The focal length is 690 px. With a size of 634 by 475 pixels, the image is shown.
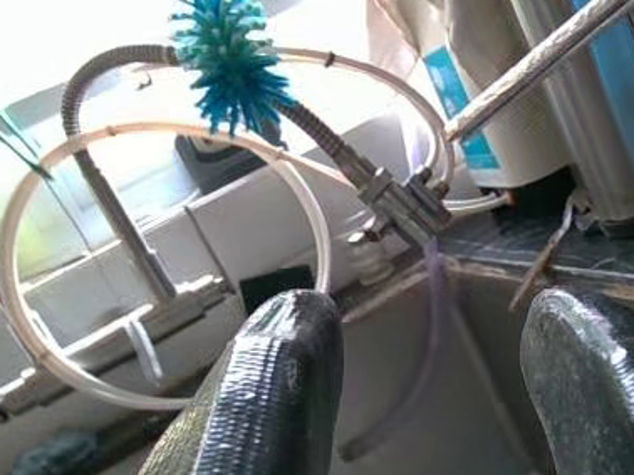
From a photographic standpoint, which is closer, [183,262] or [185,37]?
[185,37]

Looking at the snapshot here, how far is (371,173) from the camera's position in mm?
413

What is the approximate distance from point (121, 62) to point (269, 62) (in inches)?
5.04

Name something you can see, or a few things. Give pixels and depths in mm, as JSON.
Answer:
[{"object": "hose", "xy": [129, 229], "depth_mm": 517}, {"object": "brush", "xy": [230, 59], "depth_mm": 386}]

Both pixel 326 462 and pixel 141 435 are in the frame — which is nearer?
pixel 326 462

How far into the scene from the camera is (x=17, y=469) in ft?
1.653

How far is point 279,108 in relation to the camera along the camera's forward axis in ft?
1.342

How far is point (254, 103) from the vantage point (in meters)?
0.388

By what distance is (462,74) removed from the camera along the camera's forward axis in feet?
1.589

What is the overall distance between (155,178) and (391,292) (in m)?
0.227

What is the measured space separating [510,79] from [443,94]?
11.70 inches

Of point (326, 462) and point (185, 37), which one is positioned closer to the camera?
point (326, 462)

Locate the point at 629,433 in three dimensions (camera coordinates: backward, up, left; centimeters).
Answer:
(-6.2, -1.9, -3.1)

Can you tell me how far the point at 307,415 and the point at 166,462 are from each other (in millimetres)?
14

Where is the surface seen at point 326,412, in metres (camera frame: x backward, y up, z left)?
(-0.083, -0.022, -0.001)

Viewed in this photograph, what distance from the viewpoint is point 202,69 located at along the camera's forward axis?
0.385 m

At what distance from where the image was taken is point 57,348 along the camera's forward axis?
1.663 feet

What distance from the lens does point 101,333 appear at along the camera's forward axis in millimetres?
509
